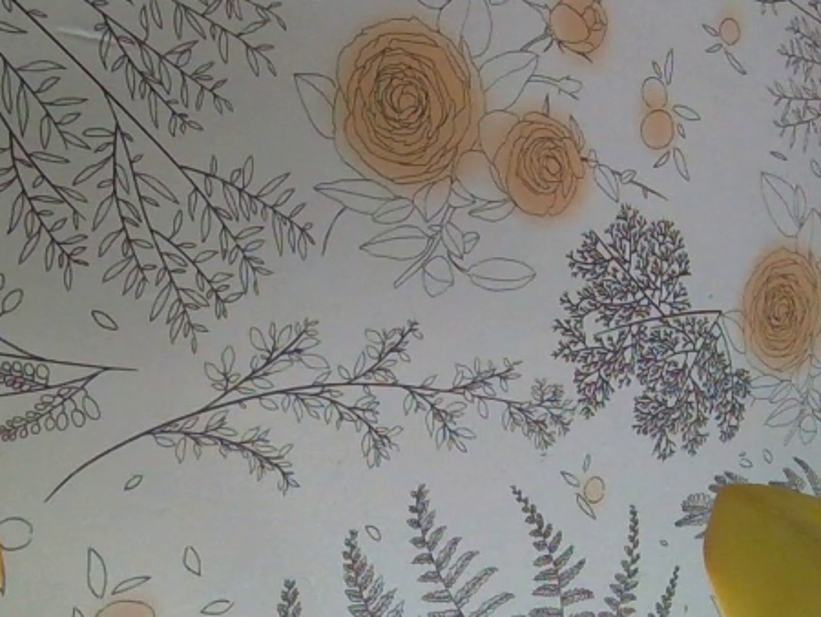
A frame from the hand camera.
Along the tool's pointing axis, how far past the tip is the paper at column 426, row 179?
~93 millimetres
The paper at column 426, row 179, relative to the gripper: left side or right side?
right
